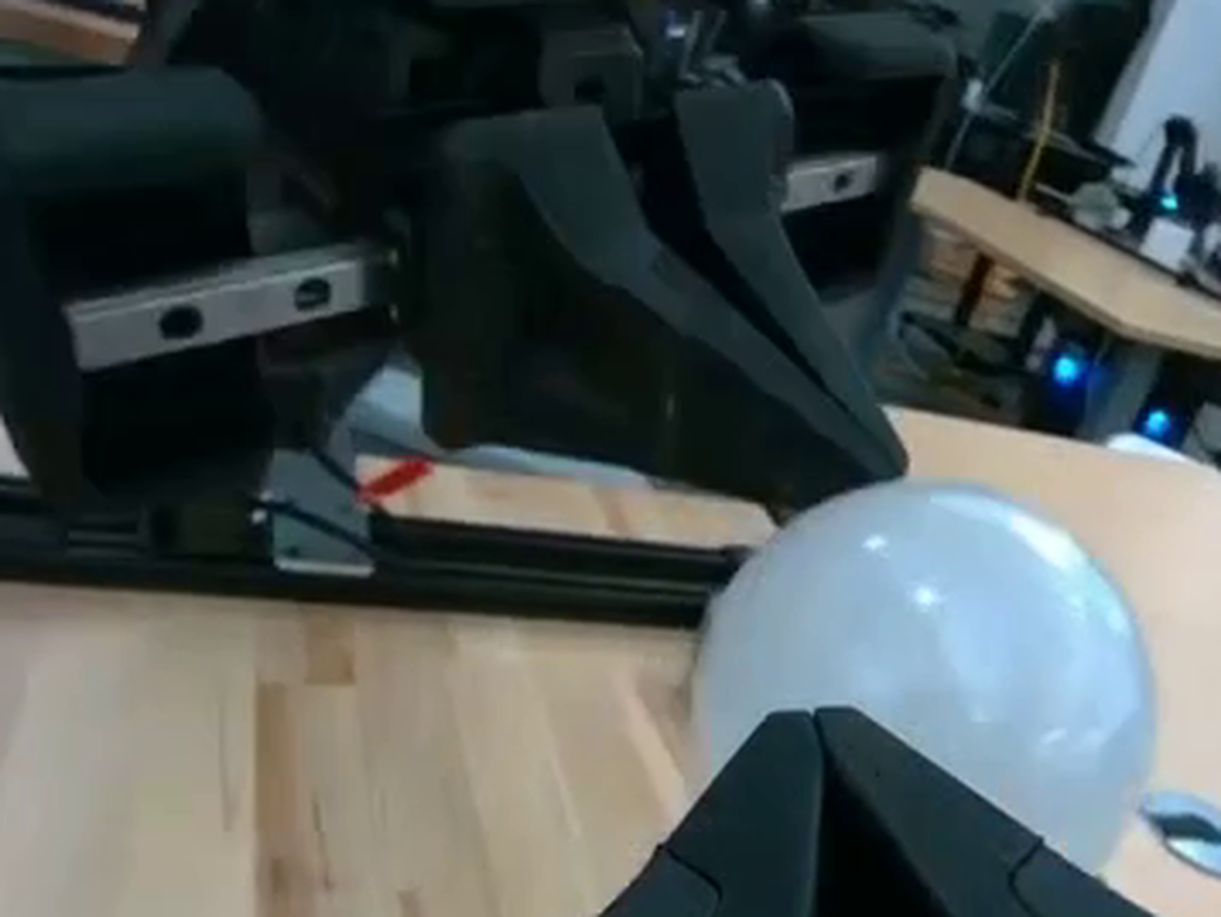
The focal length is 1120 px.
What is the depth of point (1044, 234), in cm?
328.7
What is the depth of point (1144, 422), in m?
2.888
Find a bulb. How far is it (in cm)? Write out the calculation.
Pixel: (925, 607)
Opposite edges: (720, 599), (1154, 708)
Apparent span = √((1154 − 720)² + (708 − 599)²) = 447 px
Real span ≈ 6.0 cm
Distance from the camera = focal length × real span / apparent span = 1120 × 6.0 / 447 = 15.0 cm
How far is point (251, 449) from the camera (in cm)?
18.1
